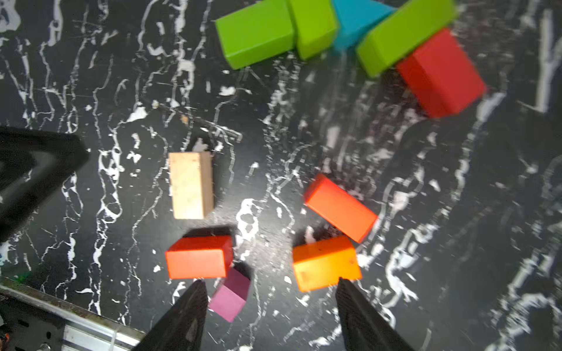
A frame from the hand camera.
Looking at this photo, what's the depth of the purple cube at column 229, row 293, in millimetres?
194 mm
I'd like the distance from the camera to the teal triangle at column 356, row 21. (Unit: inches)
6.1 in
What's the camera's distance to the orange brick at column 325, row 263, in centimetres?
18.2 cm
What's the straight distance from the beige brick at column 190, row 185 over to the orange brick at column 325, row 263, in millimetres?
141 mm
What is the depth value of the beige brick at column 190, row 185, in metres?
0.180 m
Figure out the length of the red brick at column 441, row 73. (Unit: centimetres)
5.9 cm
